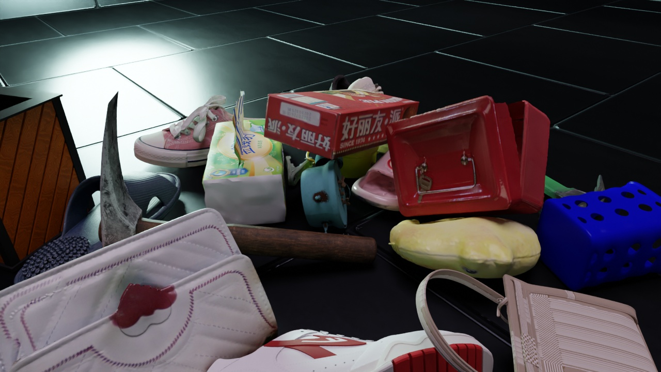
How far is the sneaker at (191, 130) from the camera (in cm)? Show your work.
Edge pixels: (143, 162), (231, 114)
Real size across the view ≈ 16.9 cm
Size in the image = √((231 − 143)² + (162 − 114)²) = 100 px
Focal length ≈ 470 px
Distance = focal length × real size ÷ size in the image = 470 × 16.9 ÷ 100 = 79.4 cm
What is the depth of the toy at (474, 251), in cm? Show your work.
Edge pixels: (390, 244), (540, 244)
Real size across the view ≈ 16.9 cm
Size in the image = 540 − 390 = 150 px
Distance = focal length × real size ÷ size in the image = 470 × 16.9 ÷ 150 = 53.0 cm
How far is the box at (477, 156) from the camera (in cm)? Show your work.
Edge pixels: (390, 156), (547, 156)
Real size across the view ≈ 19.0 cm
Size in the image = 547 − 390 = 157 px
Distance = focal length × real size ÷ size in the image = 470 × 19.0 ÷ 157 = 56.9 cm
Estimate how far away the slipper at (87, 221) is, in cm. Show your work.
Edge pixels: (15, 275), (179, 195)
Real size across the view ≈ 23.0 cm
Size in the image = √((179 − 15)² + (275 − 195)²) = 182 px
Distance = focal length × real size ÷ size in the image = 470 × 23.0 ÷ 182 = 59.4 cm
